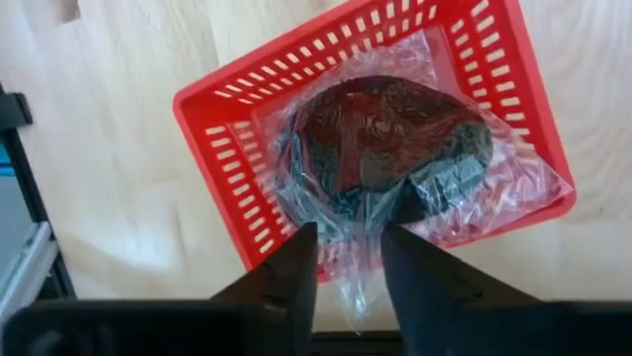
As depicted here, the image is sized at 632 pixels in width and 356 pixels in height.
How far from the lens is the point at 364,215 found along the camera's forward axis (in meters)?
0.12

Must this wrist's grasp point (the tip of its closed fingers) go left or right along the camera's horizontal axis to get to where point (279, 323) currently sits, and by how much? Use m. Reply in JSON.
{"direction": "left", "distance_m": 0.017}

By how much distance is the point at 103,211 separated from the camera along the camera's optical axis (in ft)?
0.82

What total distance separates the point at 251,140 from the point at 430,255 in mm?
139

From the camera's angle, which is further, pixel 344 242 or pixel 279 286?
pixel 344 242

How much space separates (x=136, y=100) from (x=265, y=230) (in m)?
0.14

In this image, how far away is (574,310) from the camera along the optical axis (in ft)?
0.12

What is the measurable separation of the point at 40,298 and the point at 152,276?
0.11 metres

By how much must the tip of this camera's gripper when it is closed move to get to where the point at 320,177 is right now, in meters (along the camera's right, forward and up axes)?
(-0.010, 0.018, 0.020)

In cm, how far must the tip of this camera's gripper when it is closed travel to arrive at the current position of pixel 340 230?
1.7

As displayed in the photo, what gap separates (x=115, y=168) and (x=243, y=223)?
13.9 centimetres

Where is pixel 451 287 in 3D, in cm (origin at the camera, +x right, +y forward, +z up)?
(2.6, 6.3, -2.1)

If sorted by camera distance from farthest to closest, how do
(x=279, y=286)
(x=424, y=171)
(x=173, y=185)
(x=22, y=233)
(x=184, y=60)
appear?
(x=22, y=233)
(x=173, y=185)
(x=184, y=60)
(x=424, y=171)
(x=279, y=286)

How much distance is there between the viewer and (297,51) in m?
0.15

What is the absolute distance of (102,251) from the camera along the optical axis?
260mm

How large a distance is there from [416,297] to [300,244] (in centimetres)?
3.2

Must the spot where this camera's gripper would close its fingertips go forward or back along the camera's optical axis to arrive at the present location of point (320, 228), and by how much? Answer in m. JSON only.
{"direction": "forward", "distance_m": 0.020}

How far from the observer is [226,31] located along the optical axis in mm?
199

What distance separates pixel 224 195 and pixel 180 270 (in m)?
0.12

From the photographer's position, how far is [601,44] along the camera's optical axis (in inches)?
6.25

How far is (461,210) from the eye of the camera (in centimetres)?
12.1

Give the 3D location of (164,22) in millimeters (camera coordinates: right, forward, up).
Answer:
(-100, 206, 103)

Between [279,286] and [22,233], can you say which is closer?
[279,286]

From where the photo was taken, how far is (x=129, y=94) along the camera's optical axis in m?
0.22

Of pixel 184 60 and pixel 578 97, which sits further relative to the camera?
pixel 184 60

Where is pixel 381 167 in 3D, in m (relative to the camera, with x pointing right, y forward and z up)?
(0.024, 0.118, 0.005)

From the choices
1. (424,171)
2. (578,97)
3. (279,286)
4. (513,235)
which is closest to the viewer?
(279,286)
